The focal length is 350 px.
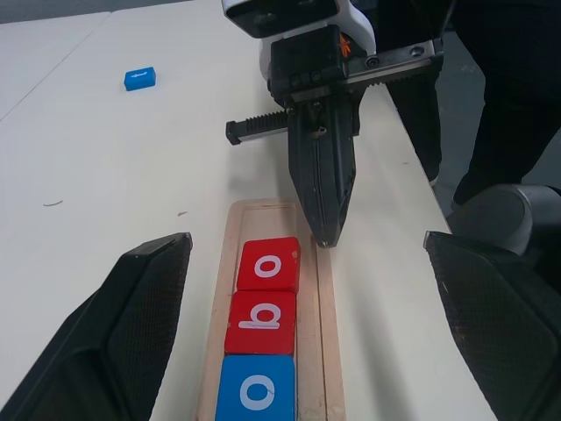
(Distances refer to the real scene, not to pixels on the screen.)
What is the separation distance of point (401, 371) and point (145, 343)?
11.9 cm

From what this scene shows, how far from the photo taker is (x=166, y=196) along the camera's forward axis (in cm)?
24.6

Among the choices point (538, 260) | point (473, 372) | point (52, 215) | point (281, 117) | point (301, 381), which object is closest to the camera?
point (473, 372)

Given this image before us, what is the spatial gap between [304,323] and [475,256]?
100mm

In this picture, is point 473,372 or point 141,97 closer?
point 473,372

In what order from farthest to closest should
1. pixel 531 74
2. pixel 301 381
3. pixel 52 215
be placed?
pixel 531 74 → pixel 52 215 → pixel 301 381

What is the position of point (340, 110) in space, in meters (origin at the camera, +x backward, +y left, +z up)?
(-0.167, -0.029, 0.050)

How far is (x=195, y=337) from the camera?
0.171 m

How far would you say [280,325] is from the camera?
15.7cm

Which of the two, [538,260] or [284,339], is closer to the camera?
[284,339]

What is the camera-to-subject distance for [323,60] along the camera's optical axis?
0.155 metres

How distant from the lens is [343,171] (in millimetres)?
158

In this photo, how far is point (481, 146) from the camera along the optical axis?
81.5 cm

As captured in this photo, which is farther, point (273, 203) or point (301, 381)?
point (273, 203)

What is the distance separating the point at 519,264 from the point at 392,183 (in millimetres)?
161

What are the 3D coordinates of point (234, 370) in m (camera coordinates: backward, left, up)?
(-0.145, 0.020, -0.066)

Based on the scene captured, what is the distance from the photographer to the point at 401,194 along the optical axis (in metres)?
0.220

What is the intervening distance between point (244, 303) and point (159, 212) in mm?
105

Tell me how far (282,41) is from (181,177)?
5.22 inches

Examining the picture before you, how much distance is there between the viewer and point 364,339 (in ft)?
0.524

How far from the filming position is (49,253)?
0.222 metres

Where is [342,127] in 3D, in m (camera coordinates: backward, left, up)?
(-0.165, -0.029, 0.042)

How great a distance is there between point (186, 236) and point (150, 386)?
0.041 meters
